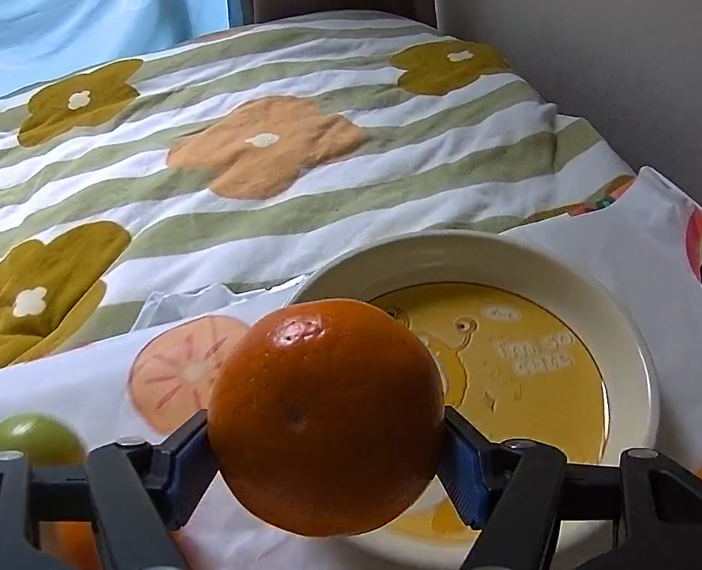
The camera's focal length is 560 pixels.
Depth-wise, how much farther is point (72,88) than point (324,248)? Answer: 362 mm
Depth-wise, how much farther is point (613,121) than point (426,198)? Answer: 247 mm
Depth-wise, how much farther is point (62,44) than point (271,225)? Answer: 572 mm
Measure how far point (28,77) and point (72,88) are from each other. Answer: 415 mm
Give the depth of point (28,77) relative to the camera. Answer: 1273 mm
Give the 3D distance separating point (613,121) and point (426,198). Answer: 514 mm
Between point (324,248) and point (62,44), what's the distance? Answer: 1133 mm
